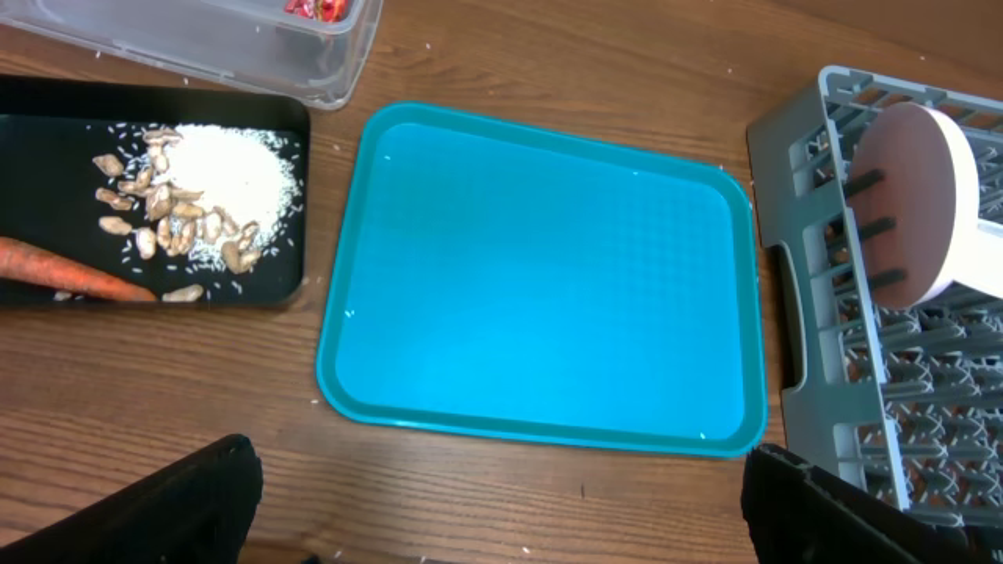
> Please report the distance between the lens and the carrot @ (28,265). (Unit: inches) Write numbers in words.
Fourteen inches.
> Please report the distance between the lens and the tray @ (541,320). (Unit: inches) Write numbers in words.
Nineteen inches.
> Between the tray @ (541,320) and the carrot @ (28,265), what's the distance in inches? Write numbers in words.
Sixteen inches.
> Tell me the width of the tray @ (541,320) in the real world. (Unit: inches) Write numbers in words.
Sixteen inches.
